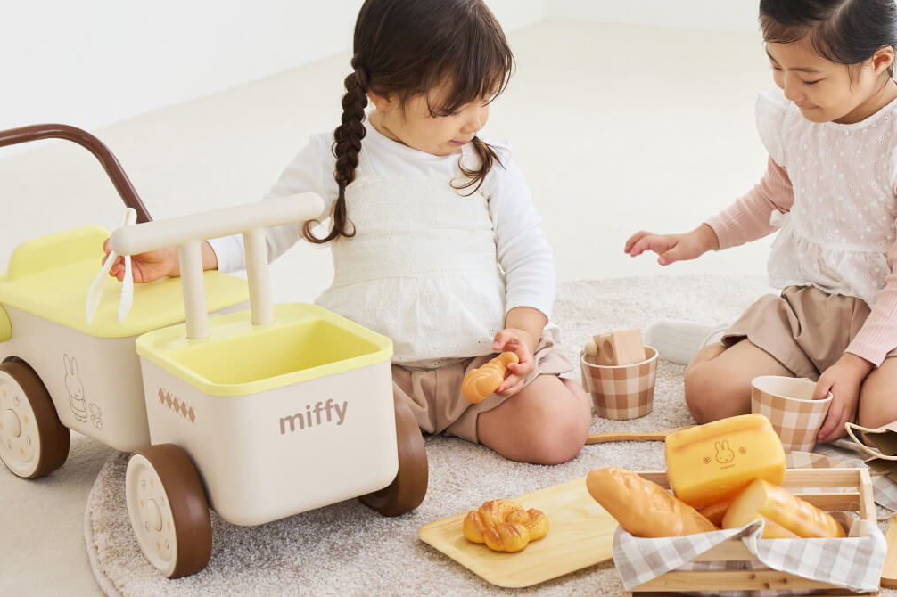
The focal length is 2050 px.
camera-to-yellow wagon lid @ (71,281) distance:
222 cm
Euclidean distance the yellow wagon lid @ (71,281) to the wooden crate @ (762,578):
83 cm
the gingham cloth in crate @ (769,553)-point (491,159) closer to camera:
the gingham cloth in crate @ (769,553)
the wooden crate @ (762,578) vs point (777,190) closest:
the wooden crate @ (762,578)
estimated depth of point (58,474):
228 cm
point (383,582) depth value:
199 cm
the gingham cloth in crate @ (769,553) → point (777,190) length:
74 cm
